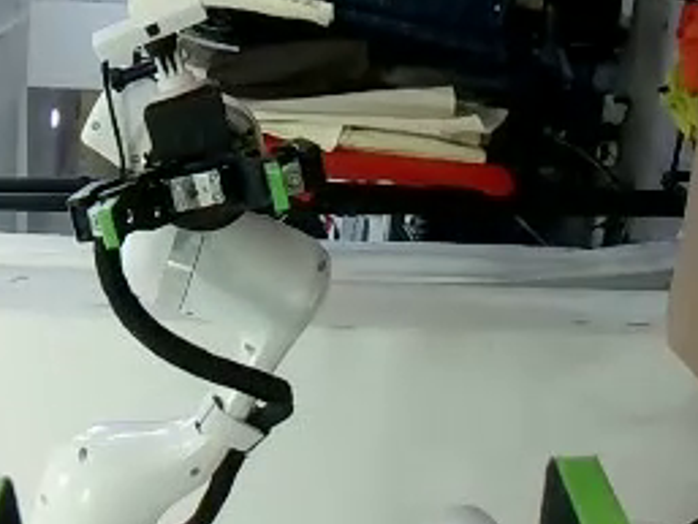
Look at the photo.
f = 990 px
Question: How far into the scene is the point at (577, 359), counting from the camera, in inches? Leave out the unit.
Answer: 61.5

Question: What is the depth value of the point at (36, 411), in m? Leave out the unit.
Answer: 1.562

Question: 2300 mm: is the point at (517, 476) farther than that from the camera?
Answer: No

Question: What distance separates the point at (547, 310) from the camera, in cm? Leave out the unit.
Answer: 156.8

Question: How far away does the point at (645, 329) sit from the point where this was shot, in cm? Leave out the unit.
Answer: 155.1

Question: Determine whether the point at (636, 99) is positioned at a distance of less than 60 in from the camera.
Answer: No

